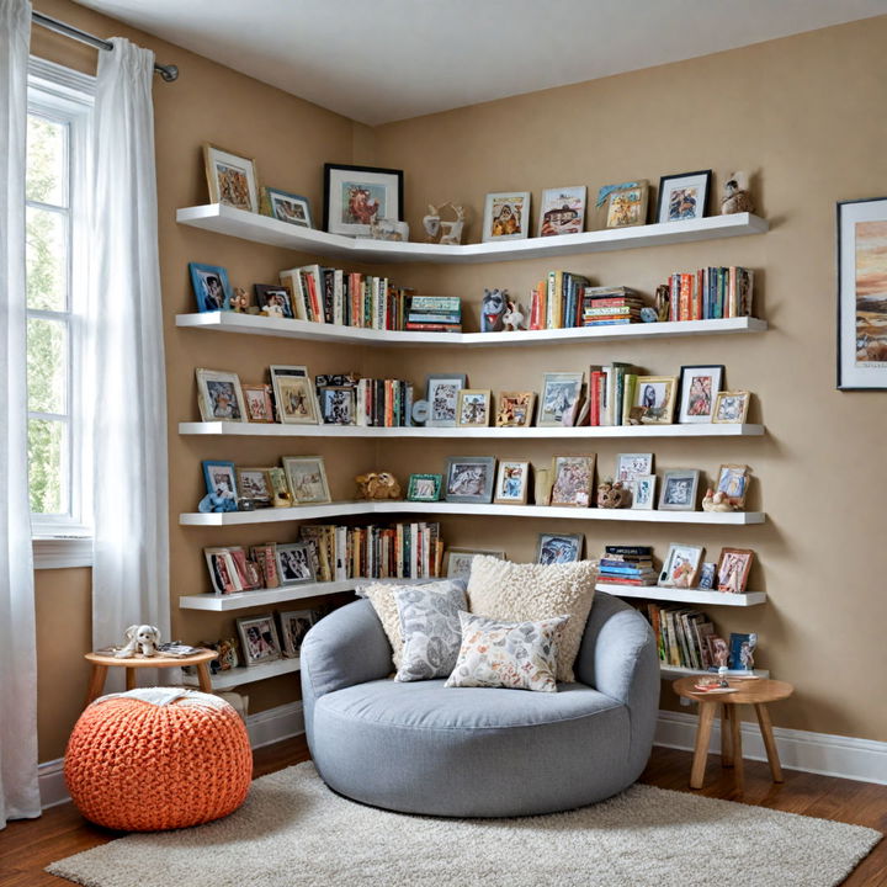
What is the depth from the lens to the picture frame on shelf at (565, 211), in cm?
450.4
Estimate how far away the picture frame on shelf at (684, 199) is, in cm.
418.8
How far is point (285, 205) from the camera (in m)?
4.51
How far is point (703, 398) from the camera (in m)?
4.15
